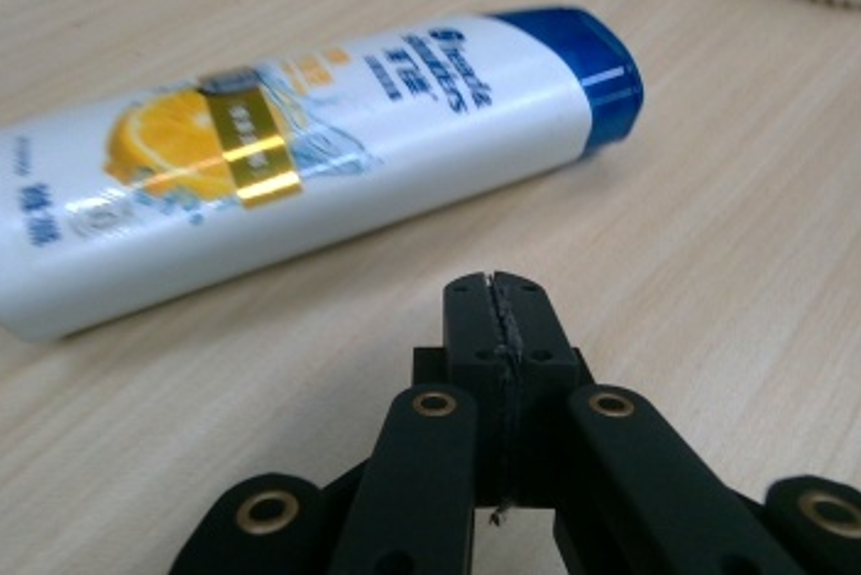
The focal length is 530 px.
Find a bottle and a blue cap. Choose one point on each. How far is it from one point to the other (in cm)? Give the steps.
Bottle: pixel (143, 194), depth ≈ 11.4 cm
Blue cap: pixel (566, 30), depth ≈ 14.6 cm
Difference in the image plane ≈ 11.1 cm
Depth difference = 14.6 - 11.4 = 3.2 cm
Straight-line distance = √(difference in the image plane² + depth difference²) = √(11.1² + 3.2²) = 11.6 cm
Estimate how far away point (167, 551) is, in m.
0.113
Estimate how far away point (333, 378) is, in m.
0.133
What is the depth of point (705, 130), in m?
0.181
